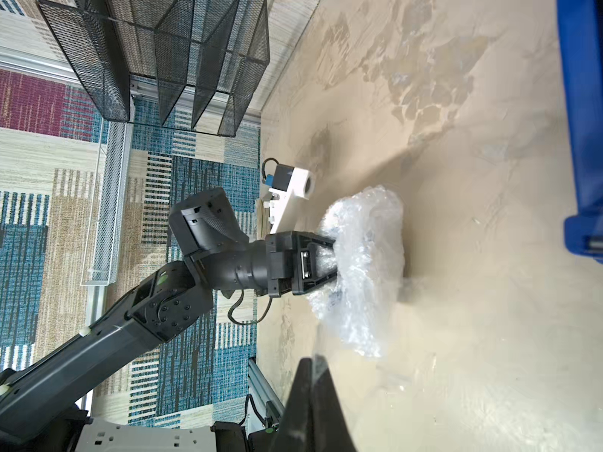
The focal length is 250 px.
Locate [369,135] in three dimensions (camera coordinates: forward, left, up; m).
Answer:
(0.307, -0.083, 0.103)

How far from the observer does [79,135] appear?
2.253 feet

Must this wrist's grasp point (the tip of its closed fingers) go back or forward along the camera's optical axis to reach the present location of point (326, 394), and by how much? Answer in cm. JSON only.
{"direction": "back", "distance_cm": 2.3}

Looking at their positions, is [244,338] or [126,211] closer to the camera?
[126,211]

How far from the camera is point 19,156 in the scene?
2.092ft

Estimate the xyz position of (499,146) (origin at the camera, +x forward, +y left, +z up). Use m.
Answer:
(0.173, -0.140, 0.052)

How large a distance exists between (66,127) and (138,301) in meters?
0.64

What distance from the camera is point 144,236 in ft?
2.38

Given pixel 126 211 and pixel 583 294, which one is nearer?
pixel 583 294

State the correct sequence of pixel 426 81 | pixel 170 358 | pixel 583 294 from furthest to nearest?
1. pixel 170 358
2. pixel 426 81
3. pixel 583 294

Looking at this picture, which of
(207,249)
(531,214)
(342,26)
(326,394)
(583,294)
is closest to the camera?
(326,394)

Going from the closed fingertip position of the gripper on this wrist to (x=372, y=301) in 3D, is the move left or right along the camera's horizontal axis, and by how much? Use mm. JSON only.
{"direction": "right", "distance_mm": 44}

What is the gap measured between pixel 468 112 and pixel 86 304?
2.823 ft

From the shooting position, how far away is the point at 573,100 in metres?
0.10

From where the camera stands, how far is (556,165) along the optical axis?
145 millimetres

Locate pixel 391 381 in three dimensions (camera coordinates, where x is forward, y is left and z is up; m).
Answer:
(0.258, -0.093, -0.149)

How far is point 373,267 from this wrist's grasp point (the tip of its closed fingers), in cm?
9.5

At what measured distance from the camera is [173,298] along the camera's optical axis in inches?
11.97

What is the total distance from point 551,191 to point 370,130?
192 millimetres

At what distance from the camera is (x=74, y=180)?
26.54 inches

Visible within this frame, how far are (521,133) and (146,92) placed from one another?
2.726 ft

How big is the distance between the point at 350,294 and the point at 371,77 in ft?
0.84

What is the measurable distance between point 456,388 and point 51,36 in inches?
37.90

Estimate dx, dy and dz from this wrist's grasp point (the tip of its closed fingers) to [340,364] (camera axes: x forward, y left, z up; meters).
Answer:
(0.247, -0.049, -0.125)

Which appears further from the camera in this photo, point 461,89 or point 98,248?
point 98,248

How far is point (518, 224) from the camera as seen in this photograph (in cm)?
16.1

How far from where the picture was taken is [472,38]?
7.63 inches
